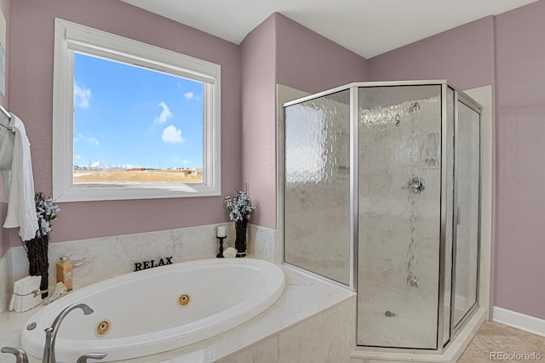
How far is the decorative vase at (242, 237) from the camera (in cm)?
228.9
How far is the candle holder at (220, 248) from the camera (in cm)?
227.5
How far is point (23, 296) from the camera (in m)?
1.400
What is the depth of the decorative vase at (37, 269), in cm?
150.9
